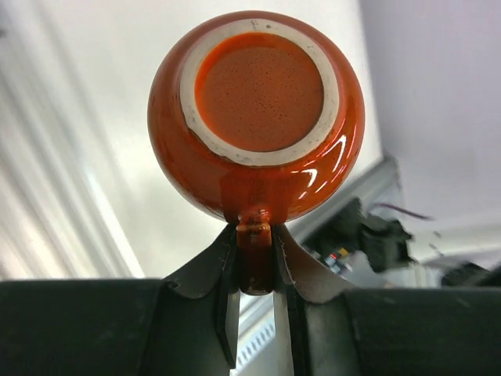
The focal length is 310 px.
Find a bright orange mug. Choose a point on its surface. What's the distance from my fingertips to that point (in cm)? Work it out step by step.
Where the fingertips would meet: pixel (256, 228), depth ≈ 14.9 cm
Bright orange mug: pixel (256, 103), depth ≈ 10.2 cm
Ahead = object depth - fingertip depth = 10.2 - 14.9 = -4.7 cm
Right of the fingertips ≈ 0.0 cm
Down from the fingertips ≈ -4.7 cm
Distance = sqrt(ahead^2 + right^2 + down^2) = sqrt((-4.7)^2 + 0.0^2 + (-4.7)^2) = 6.6 cm
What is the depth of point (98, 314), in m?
0.032
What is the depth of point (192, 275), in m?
0.082
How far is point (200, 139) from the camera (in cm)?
9.9
